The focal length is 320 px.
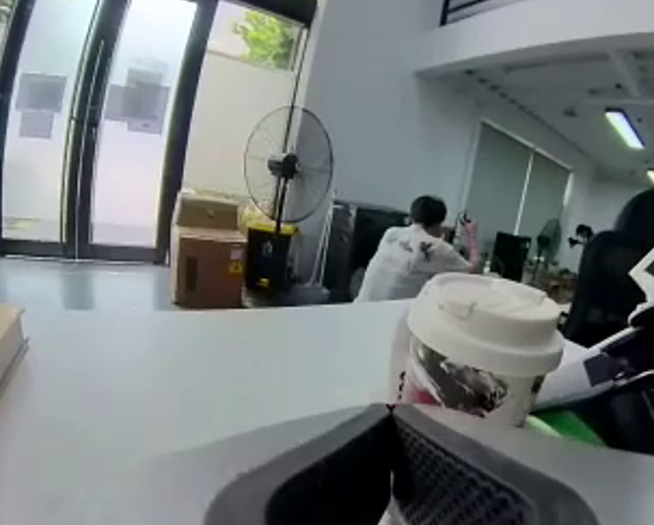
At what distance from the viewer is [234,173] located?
2.986 meters

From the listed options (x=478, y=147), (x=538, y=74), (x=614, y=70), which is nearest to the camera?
(x=614, y=70)

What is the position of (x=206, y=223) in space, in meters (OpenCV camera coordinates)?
(-0.954, -0.297, 2.540)

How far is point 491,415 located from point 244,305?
2.385 meters

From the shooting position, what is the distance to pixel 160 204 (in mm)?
2753

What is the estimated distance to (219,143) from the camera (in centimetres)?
284.5

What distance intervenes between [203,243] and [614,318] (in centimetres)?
224.0

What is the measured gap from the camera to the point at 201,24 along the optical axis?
2.408 meters

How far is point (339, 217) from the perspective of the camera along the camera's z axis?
2.615m

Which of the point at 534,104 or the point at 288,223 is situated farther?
the point at 534,104

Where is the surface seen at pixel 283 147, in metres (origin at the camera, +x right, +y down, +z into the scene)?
(-0.424, -1.068, 2.980)

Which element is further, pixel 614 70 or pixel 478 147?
pixel 478 147

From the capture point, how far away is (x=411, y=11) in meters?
2.853

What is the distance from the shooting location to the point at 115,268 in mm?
2636

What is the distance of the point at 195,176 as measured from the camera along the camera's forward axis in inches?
112.22

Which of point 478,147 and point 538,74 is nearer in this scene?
point 538,74

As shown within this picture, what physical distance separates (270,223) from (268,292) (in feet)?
1.902

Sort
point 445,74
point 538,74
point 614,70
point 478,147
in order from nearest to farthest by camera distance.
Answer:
point 614,70, point 538,74, point 445,74, point 478,147

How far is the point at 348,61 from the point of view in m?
2.800

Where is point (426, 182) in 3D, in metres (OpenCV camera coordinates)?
(1.148, -0.941, 3.610)

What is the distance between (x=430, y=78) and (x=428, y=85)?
3.35 inches

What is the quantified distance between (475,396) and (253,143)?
3.030m

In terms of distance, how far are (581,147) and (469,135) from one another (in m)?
2.790
